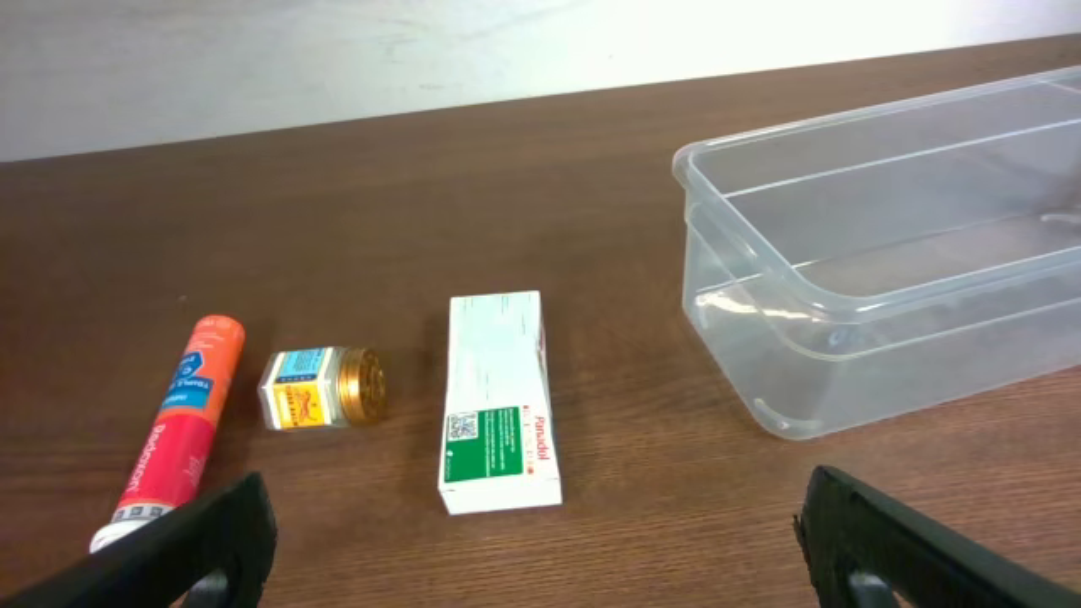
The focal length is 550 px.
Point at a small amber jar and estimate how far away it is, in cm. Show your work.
Pixel: (321, 385)
Endpoints: (259, 391), (383, 383)
Apparent size = sqrt((383 - 259)**2 + (391 - 383)**2) = 124 px
Real size ~ 5.9 cm
Depth = focal length * real size / apparent size = 550 * 5.9 / 124 = 26.2 cm
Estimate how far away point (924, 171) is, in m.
0.31
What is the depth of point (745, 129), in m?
0.50
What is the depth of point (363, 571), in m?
0.23
